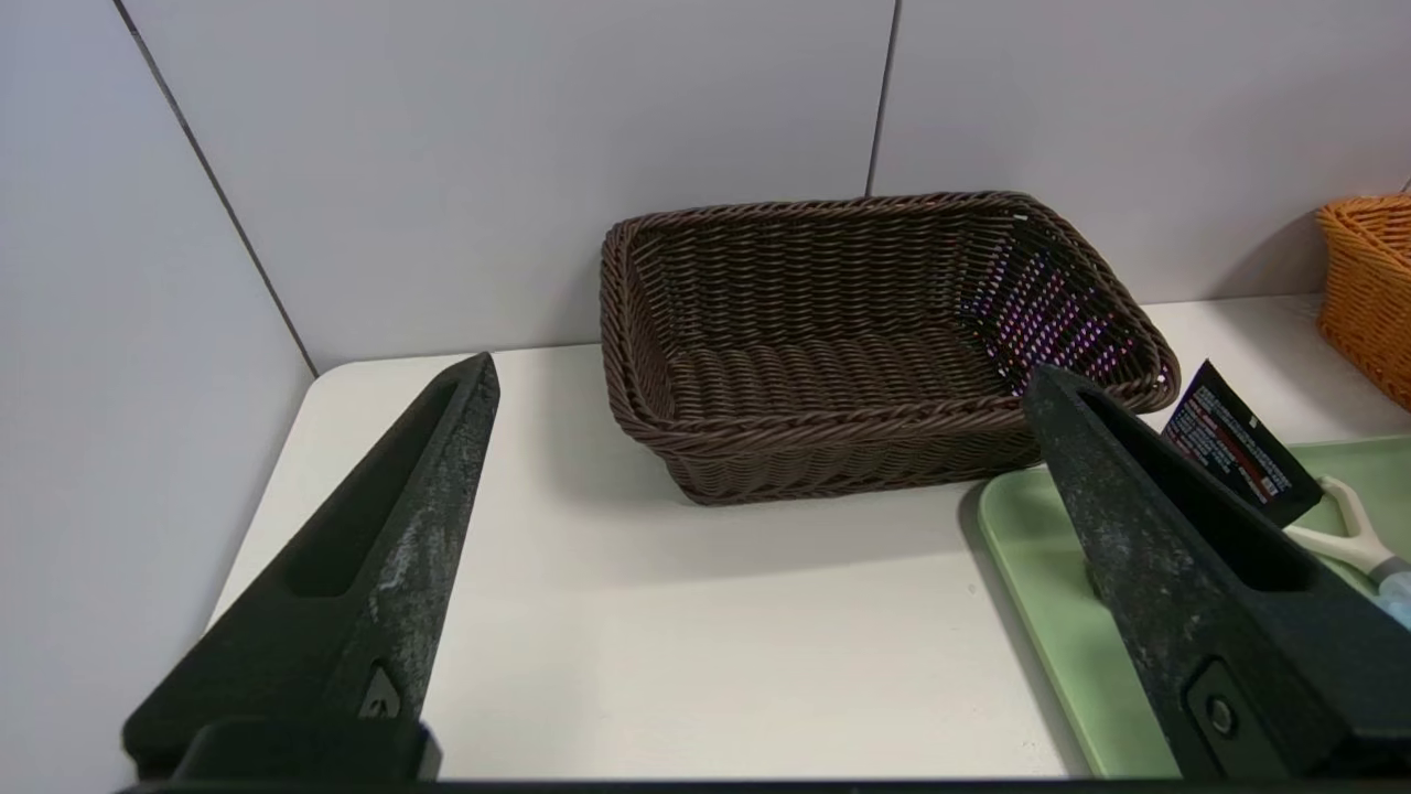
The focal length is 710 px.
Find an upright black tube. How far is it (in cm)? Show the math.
Pixel: (1240, 440)
Edge pixels: (1184, 396), (1294, 520)
Size in pixels = sqrt((1294 - 1184)^2 + (520 - 396)^2) = 166 px
True size: about 7.0 cm
Distance from the camera = focal length * true size / size in pixels = 710 * 7.0 / 166 = 29.9 cm
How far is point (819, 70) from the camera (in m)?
0.41
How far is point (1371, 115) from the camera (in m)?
0.47
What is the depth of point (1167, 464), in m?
0.09
